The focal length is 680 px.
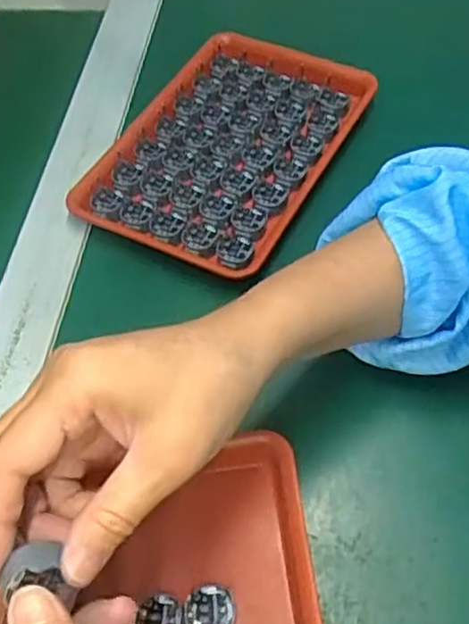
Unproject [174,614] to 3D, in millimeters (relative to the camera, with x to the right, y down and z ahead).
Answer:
(-30, 153, 348)

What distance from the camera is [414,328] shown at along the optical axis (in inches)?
14.98

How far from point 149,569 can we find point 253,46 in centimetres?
43.4

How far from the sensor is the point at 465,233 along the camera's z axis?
35.3cm

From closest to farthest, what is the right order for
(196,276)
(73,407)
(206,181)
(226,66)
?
(73,407), (196,276), (206,181), (226,66)

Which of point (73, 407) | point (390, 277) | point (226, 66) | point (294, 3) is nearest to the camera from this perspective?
point (73, 407)

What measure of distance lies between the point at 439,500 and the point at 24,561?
231 millimetres

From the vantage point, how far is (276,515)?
0.377 m

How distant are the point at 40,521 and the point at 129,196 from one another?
28.9 centimetres

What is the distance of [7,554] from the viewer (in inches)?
10.23

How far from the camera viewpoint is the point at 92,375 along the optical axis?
0.851ft

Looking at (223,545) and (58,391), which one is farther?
(223,545)

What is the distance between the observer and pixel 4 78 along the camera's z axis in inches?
32.52

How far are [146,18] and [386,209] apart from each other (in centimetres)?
42.1

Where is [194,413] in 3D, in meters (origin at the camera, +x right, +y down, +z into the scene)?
(-0.016, 0.040, 0.269)

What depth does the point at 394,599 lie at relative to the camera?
0.359 meters

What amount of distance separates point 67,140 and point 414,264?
1.073ft

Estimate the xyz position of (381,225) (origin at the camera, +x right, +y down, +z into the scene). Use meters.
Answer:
(0.080, -0.047, 0.367)

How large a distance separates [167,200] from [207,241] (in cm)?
5.2

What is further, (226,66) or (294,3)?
(294,3)

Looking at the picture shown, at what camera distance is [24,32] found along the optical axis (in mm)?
777

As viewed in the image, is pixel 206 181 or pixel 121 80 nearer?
pixel 206 181

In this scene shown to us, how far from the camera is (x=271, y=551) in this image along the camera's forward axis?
0.372 meters
